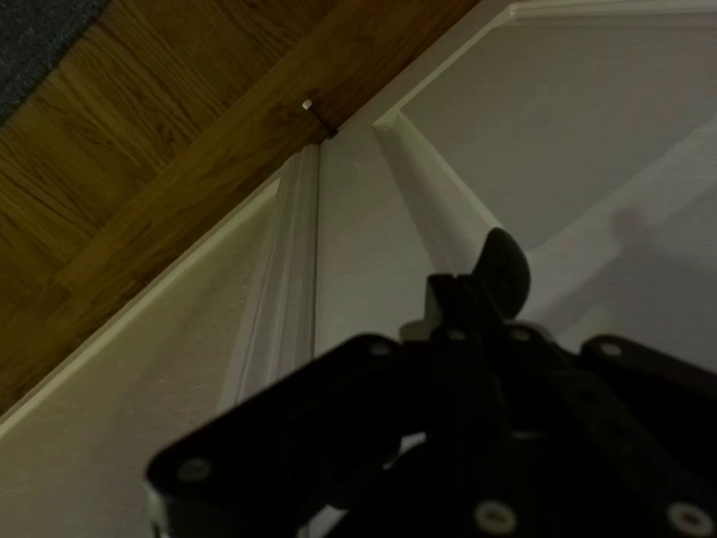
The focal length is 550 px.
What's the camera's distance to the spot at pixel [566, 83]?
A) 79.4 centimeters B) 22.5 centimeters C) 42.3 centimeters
C)
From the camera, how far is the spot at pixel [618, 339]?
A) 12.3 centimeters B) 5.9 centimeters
A)
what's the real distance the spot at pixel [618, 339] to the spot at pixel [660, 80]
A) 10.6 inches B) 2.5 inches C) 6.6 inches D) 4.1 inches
A)
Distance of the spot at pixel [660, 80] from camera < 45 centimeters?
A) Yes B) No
A)
